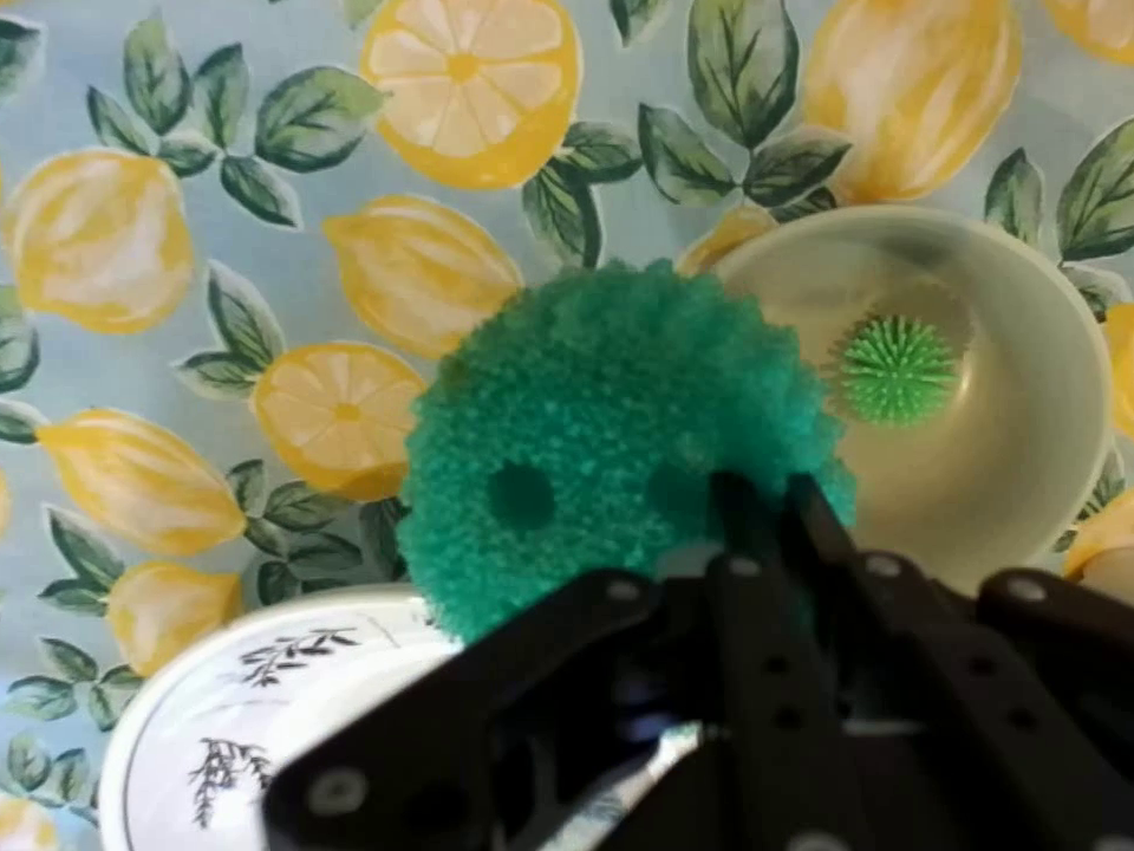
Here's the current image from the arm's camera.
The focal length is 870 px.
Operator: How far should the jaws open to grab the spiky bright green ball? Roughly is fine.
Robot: Roughly 4 cm
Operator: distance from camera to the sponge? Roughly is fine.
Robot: Roughly 16 cm
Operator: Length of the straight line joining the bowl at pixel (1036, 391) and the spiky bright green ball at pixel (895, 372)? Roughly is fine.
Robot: Roughly 5 cm
